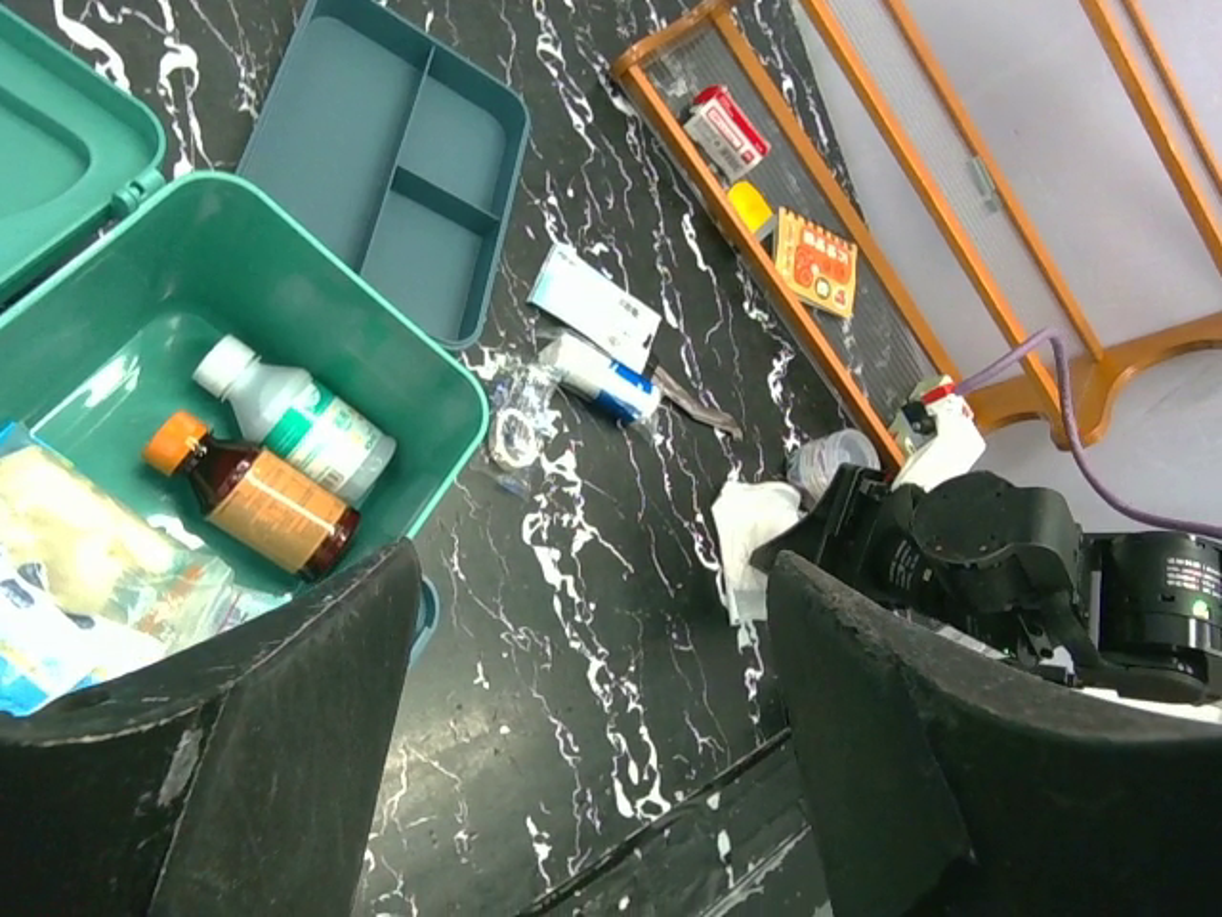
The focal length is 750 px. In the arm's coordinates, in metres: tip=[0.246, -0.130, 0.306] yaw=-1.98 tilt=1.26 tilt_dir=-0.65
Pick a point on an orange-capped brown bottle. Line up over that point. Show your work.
Orange-capped brown bottle: pixel (256, 497)
Going straight down, the gripper lands at: (247, 642)
Error right in the image ≈ -0.015 m
Error up in the image ≈ 0.062 m
Image right, in the arm's axes = (cos(yaw), sin(yaw)) = (cos(-1.98), sin(-1.98)) = (-0.398, -0.917)
Image up, in the arm's axes = (-sin(yaw), cos(yaw)) = (0.917, -0.398)
Move = error right * image right + error up * image up = -0.015 * (-0.398, -0.917) + 0.062 * (0.917, -0.398) = (0.063, -0.011) m
Target = tip + move = (0.246, -0.130) + (0.063, -0.011) = (0.309, -0.141) m
Length of the move = sqrt(0.063^2 + (-0.011)^2) = 0.064 m
Already lined up (within 0.02 m)? 0.064 >= 0.02, so no
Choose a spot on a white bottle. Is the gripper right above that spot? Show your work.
White bottle: pixel (291, 415)
Going straight down, the gripper lands at: (247, 642)
Error right in the image ≈ -0.005 m (as if seen from straight overhead; perspective puts the point's pixel right of the landing spot)
Error up in the image ≈ 0.106 m
Image right, in the arm's axes = (cos(yaw), sin(yaw)) = (cos(-1.98), sin(-1.98)) = (-0.398, -0.917)
Image up, in the arm's axes = (-sin(yaw), cos(yaw)) = (0.917, -0.398)
Move = error right * image right + error up * image up = -0.005 * (-0.398, -0.917) + 0.106 * (0.917, -0.398) = (0.099, -0.038) m
Target = tip + move = (0.246, -0.130) + (0.099, -0.038) = (0.345, -0.168) m
Length of the move = sqrt(0.099^2 + (-0.038)^2) = 0.106 m
Lined up (within 0.02 m)? 0.106 >= 0.02, so no
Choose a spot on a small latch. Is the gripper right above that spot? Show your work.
Small latch: pixel (149, 180)
Going straight down, the gripper lands at: (247, 642)
Error right in the image ≈ -0.084 m
Error up in the image ≈ 0.154 m
Image right, in the arm's axes = (cos(yaw), sin(yaw)) = (cos(-1.98), sin(-1.98)) = (-0.398, -0.917)
Image up, in the arm's axes = (-sin(yaw), cos(yaw)) = (0.917, -0.398)
Move = error right * image right + error up * image up = -0.084 * (-0.398, -0.917) + 0.154 * (0.917, -0.398) = (0.175, 0.016) m
Target = tip + move = (0.246, -0.130) + (0.175, 0.016) = (0.421, -0.114) m
Length of the move = sqrt(0.175^2 + 0.016^2) = 0.176 m
Lined up (within 0.02 m)? 0.176 >= 0.02, so no
